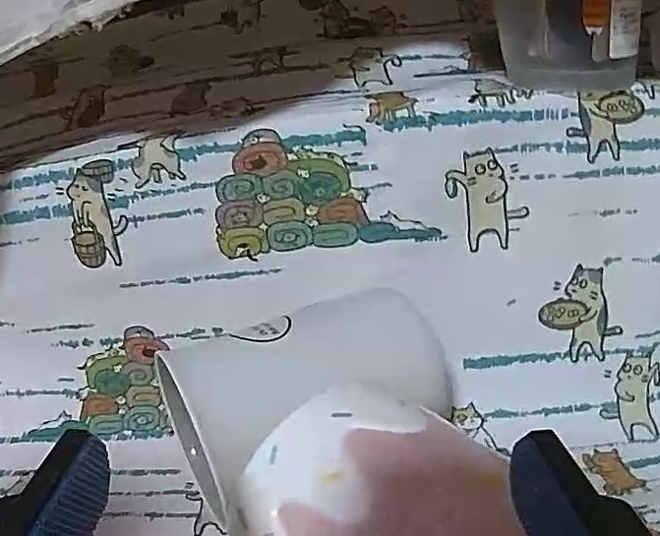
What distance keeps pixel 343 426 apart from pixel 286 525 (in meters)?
0.034

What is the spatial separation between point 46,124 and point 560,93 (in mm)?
309

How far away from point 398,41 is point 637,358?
241mm

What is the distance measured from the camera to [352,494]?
0.508 ft

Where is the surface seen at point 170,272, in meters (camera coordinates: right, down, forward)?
(-0.082, 0.002, 0.306)

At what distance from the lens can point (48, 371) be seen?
1.069 ft

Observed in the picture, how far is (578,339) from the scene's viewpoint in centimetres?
30.3

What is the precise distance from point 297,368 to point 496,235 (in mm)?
129

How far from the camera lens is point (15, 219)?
0.965 ft

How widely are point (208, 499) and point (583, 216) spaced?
0.231 meters

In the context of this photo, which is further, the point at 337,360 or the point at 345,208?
the point at 345,208

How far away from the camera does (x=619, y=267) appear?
294mm

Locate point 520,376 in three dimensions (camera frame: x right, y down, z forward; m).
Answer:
(0.102, 0.058, 0.309)

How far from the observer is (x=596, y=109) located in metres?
0.277

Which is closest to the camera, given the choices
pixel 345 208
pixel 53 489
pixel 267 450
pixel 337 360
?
pixel 53 489

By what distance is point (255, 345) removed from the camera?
238mm

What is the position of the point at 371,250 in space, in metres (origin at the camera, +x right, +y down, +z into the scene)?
(0.021, -0.009, 0.302)

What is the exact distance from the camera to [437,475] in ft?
0.515

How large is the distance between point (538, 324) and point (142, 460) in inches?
8.68

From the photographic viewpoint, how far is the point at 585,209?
289mm

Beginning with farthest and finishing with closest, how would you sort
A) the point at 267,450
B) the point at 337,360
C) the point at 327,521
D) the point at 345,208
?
1. the point at 345,208
2. the point at 337,360
3. the point at 267,450
4. the point at 327,521

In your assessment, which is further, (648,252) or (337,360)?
(648,252)

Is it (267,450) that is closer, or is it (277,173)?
(267,450)
